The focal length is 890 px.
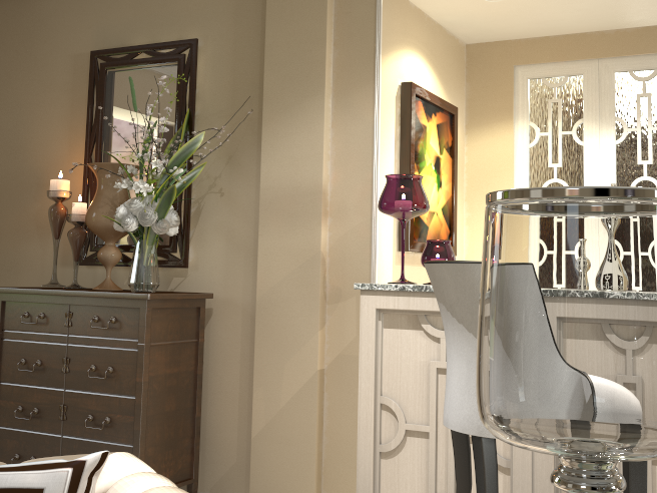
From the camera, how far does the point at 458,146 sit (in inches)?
169

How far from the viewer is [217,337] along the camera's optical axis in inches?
146

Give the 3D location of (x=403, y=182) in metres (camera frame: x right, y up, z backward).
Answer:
(0.26, 0.22, -3.09)

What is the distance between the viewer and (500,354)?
0.99 meters

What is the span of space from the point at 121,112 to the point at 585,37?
7.20 ft

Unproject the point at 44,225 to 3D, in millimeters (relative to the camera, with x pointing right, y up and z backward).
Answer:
(-1339, 97, -4164)

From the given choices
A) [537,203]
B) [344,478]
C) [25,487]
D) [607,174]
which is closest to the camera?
[537,203]

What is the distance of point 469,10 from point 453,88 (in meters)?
0.48

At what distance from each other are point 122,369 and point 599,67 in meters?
2.53

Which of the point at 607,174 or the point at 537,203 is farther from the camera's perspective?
the point at 607,174

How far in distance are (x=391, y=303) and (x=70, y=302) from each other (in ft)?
4.42

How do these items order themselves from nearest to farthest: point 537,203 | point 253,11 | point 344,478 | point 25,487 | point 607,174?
point 537,203 < point 25,487 < point 344,478 < point 253,11 < point 607,174

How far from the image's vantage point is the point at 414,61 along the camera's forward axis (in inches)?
148

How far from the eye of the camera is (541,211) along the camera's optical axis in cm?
97

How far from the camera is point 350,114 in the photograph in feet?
11.4

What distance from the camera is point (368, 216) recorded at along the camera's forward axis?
135 inches

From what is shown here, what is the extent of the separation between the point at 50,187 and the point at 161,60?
0.74 m

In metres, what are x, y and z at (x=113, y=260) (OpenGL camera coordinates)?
(-0.89, -0.06, -3.69)

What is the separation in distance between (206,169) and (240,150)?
184mm

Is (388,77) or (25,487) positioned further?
(388,77)

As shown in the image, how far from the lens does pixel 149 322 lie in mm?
3330

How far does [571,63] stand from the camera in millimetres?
4176

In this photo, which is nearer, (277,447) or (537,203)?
(537,203)
